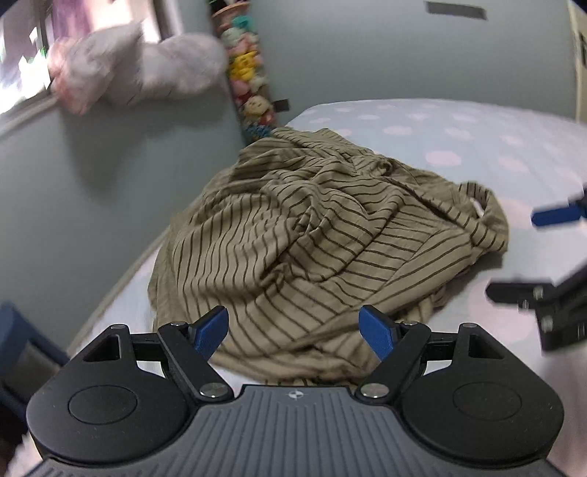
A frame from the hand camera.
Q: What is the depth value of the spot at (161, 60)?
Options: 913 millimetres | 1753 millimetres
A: 913 millimetres
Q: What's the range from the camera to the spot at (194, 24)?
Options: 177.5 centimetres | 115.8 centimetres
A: 115.8 centimetres
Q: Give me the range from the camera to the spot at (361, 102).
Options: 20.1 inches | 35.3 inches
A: 35.3 inches
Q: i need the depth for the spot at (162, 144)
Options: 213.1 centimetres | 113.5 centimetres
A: 113.5 centimetres
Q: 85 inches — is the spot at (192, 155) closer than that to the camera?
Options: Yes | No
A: Yes
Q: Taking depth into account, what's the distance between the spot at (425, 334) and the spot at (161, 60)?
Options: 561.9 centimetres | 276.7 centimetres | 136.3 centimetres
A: 136.3 centimetres
